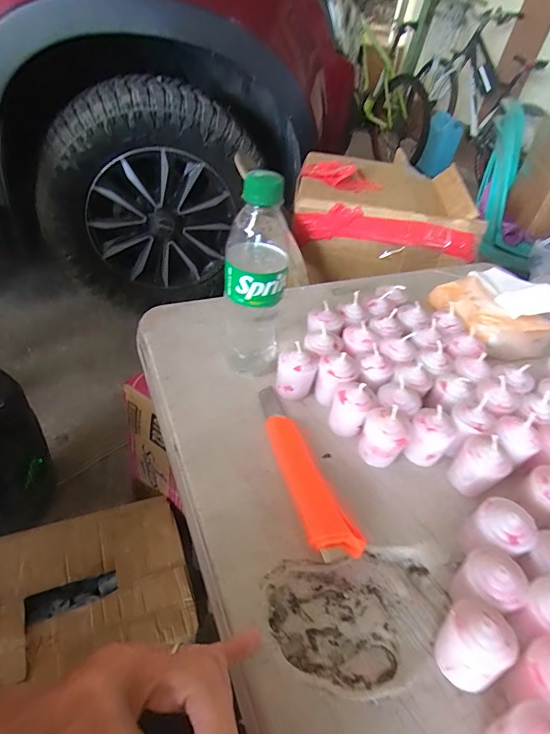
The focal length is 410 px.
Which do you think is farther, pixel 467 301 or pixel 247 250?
pixel 467 301

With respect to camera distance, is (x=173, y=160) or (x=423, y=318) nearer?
(x=423, y=318)

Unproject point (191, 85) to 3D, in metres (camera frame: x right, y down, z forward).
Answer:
(-0.264, -0.888, 1.304)

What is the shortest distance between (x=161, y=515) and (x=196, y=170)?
1067 mm

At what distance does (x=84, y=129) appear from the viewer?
1219 mm

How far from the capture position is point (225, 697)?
0.602 feet

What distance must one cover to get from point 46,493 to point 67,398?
47.9 centimetres

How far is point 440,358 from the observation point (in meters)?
0.422

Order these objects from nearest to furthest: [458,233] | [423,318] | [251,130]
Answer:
[423,318]
[458,233]
[251,130]

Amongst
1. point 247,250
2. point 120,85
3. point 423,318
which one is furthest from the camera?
point 120,85

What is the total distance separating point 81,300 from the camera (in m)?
1.659

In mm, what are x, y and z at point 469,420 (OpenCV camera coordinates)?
(171, 47, 364)

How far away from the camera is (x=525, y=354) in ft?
1.605

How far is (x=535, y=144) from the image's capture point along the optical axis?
163.9 centimetres

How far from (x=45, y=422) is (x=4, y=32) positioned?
3.401 feet

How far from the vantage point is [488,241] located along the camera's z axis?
5.316 feet

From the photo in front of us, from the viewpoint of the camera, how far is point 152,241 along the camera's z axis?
151.3cm

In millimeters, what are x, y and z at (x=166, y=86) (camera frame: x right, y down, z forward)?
(-324, -842, 1241)

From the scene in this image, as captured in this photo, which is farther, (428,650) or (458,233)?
(458,233)

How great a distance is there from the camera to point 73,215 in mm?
1361

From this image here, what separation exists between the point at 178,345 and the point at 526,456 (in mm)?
352

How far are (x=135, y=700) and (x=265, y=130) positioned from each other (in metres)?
1.615

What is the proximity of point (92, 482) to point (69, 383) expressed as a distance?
0.402 metres
